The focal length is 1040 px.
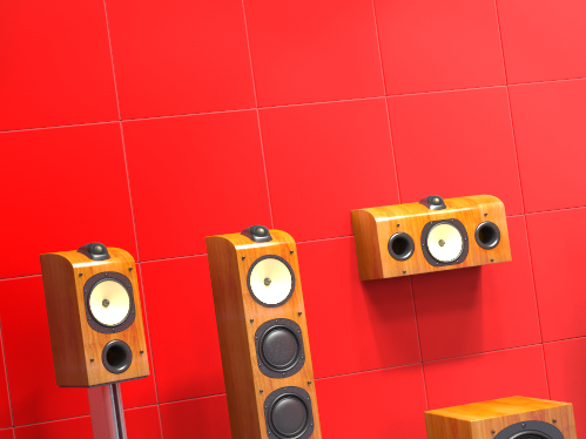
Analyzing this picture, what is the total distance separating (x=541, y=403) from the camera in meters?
3.44

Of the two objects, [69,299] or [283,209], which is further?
[283,209]

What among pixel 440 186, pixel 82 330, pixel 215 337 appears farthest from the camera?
pixel 440 186

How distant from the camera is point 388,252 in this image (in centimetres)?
364

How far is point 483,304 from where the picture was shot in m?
3.98

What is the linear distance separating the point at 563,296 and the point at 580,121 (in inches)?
27.1

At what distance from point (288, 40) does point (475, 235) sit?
976mm

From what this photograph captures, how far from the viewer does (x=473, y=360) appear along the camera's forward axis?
395 cm

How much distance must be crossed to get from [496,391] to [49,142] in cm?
189

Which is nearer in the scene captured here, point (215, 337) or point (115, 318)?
point (115, 318)

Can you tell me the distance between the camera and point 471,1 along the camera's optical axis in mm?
4081

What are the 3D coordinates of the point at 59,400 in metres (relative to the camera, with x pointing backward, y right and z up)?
(-3.48, -0.80, -0.62)

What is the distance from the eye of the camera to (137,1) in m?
3.70

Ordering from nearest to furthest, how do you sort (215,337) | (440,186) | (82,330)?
1. (82,330)
2. (215,337)
3. (440,186)

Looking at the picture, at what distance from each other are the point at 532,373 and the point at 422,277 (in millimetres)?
579

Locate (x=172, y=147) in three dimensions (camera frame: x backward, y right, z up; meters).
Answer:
(-3.68, -0.43, 0.25)

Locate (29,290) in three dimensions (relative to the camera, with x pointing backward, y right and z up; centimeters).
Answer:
(-349, -89, -24)

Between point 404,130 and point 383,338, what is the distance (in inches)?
30.7

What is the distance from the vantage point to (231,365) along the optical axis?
324 cm

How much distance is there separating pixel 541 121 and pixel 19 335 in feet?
7.01

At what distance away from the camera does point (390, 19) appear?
13.0 feet

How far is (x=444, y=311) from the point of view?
393cm

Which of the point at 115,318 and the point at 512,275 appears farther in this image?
the point at 512,275
